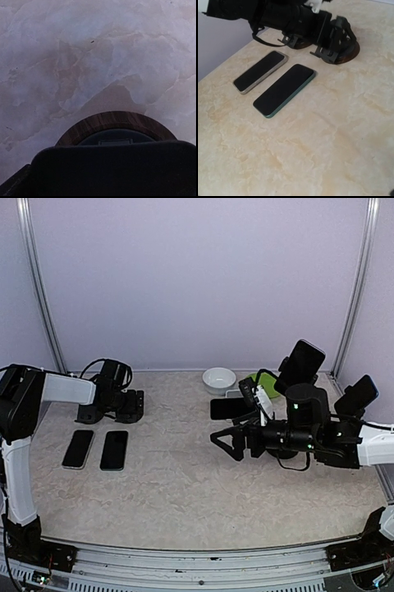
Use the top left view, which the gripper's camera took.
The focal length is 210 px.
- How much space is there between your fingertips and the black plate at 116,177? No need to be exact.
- About 3 cm.
